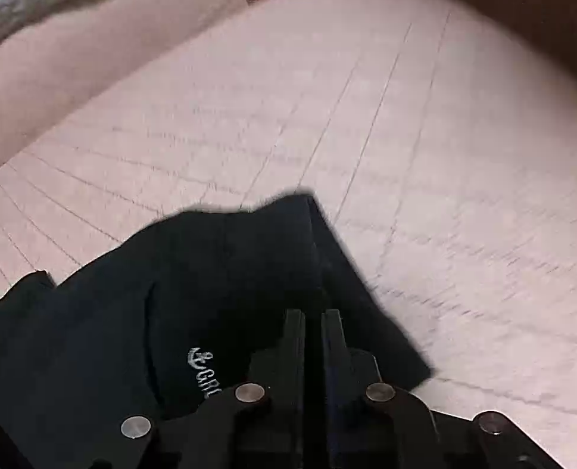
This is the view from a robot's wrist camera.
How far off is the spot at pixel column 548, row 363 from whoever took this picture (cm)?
About 12.9 centimetres.
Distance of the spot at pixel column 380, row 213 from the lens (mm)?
About 206 millimetres.
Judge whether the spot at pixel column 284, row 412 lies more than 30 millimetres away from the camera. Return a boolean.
True
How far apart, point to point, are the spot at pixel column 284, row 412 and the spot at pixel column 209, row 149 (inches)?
About 9.9 inches.
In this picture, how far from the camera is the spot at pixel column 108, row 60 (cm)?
About 47.0 centimetres.
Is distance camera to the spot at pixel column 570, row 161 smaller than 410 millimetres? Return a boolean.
True
